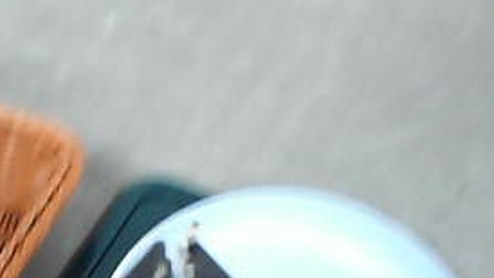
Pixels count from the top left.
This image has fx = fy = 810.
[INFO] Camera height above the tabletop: 16 inches
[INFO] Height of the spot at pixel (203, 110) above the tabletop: 0 inches
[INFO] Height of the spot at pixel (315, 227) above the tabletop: 1 inch
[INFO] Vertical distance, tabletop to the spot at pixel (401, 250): 1 inch
